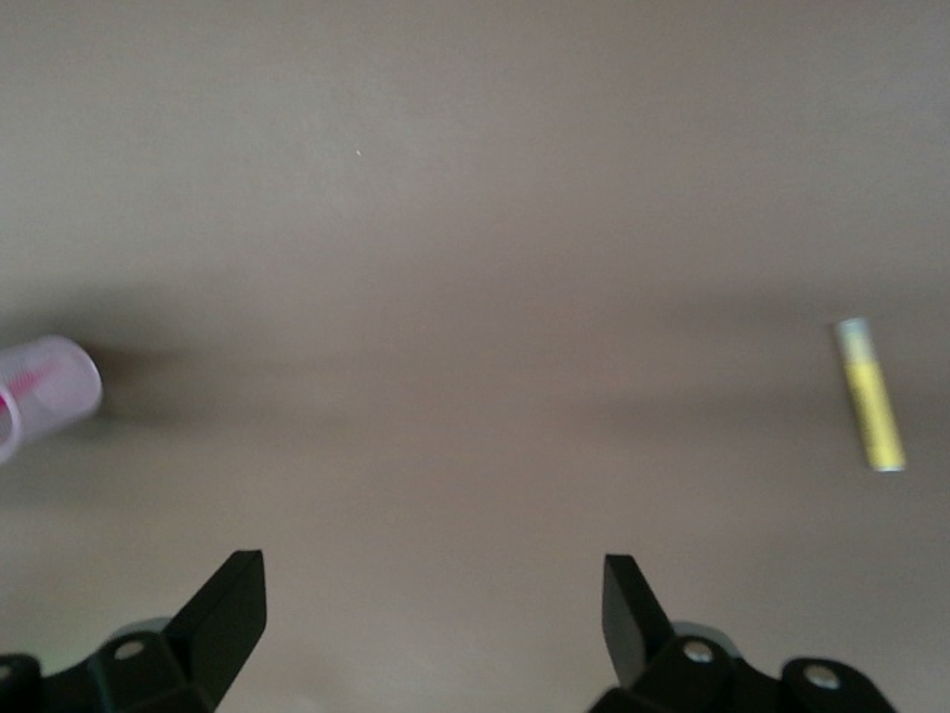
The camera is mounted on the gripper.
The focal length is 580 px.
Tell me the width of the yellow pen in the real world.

28 millimeters

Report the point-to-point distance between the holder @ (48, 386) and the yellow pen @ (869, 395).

687 millimeters

